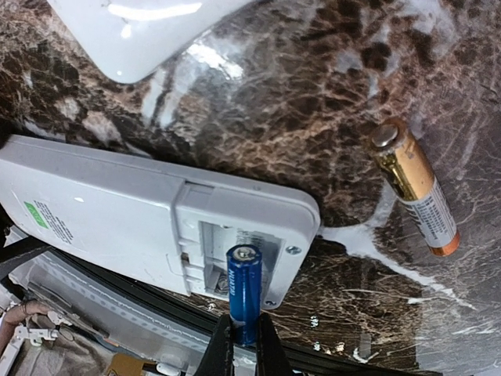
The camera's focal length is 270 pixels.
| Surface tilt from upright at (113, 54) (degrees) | 85 |
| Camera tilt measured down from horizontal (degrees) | 46 |
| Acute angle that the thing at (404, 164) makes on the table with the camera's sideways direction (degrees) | 44 |
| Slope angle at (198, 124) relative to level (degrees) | 0 |
